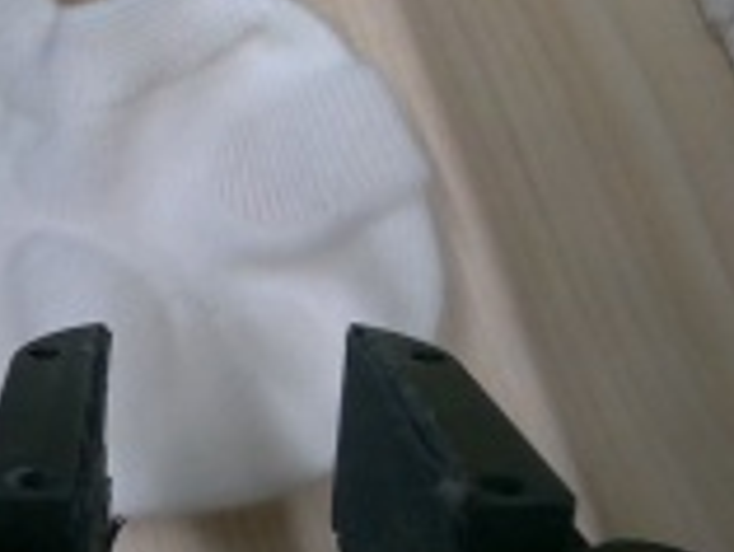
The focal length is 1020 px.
Q1. How much distance separates the camera from the spot at pixel column 390, row 35? Round it.
A1. ~15cm.

Q2. For the log: distance between the spot at pixel column 399, row 507 and the spot at pixel column 460, row 320? Round it.
A2. ~6cm.

Q3. Range to the spot at pixel column 460, row 320? Round it.
A3. ~14cm.

